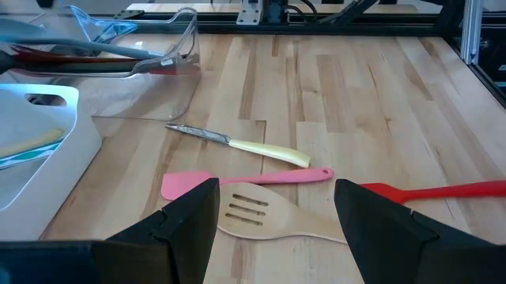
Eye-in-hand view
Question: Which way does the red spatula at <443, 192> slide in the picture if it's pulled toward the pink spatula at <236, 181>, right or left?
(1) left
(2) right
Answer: 1

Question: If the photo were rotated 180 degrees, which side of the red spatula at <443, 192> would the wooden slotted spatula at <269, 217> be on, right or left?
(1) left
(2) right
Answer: 2

